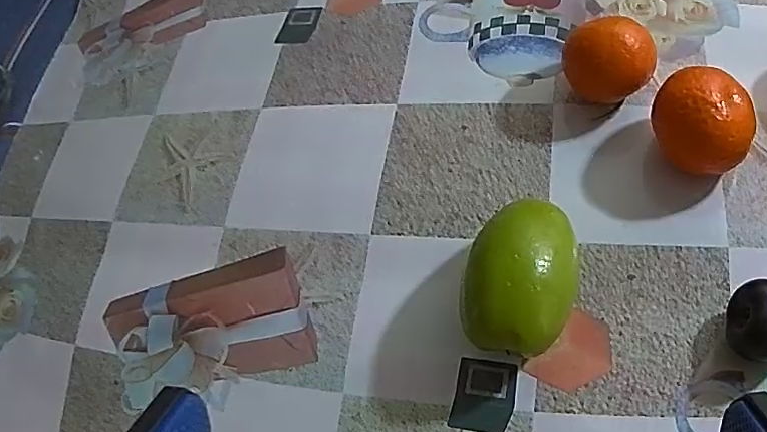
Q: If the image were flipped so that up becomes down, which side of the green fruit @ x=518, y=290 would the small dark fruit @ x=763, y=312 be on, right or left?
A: right
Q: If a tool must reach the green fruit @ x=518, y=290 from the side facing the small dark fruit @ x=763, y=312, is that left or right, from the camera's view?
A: right
